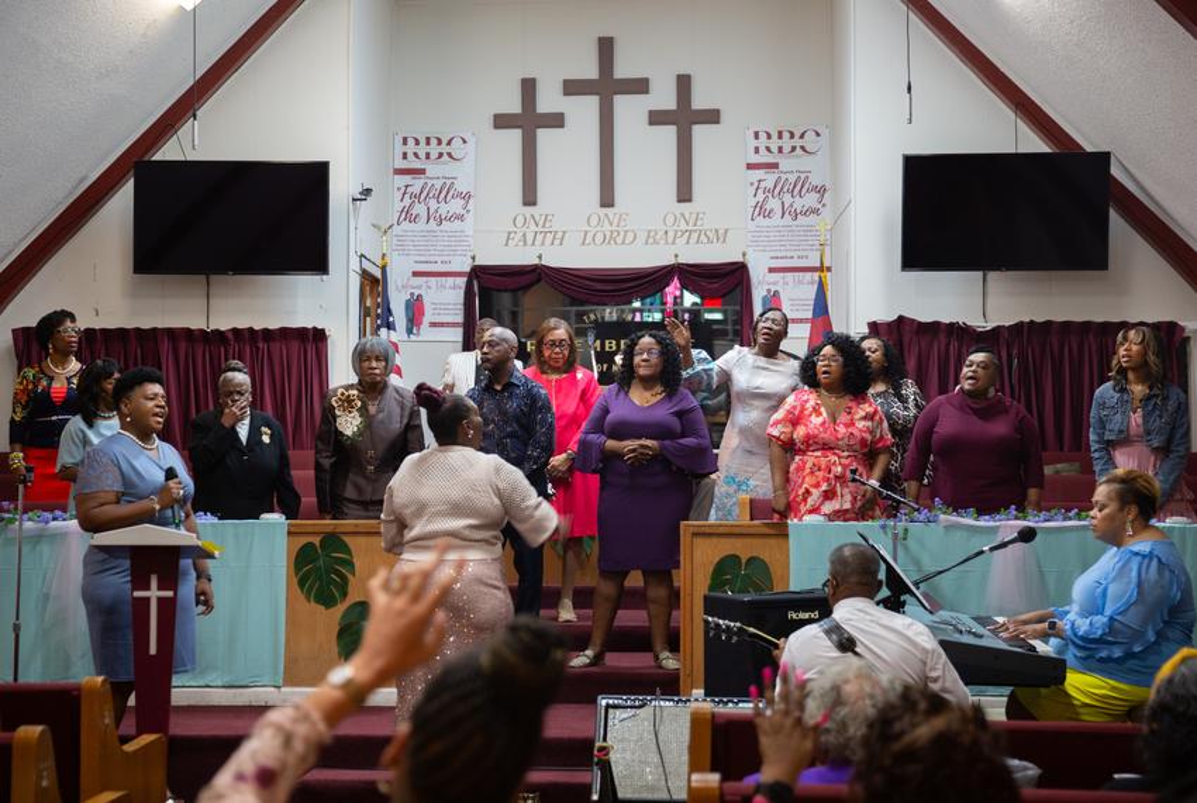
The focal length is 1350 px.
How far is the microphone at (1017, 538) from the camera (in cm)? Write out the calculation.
Opposite edges: (980, 550), (1037, 531)
Physical span parallel to the image plane ≈ 22.0 cm
Apparent span = √((1037 - 980)² + (550 - 531)²) = 60 px
Depth = focal length × physical span / apparent span = 1350 × 22.0 / 60 = 495.0 cm
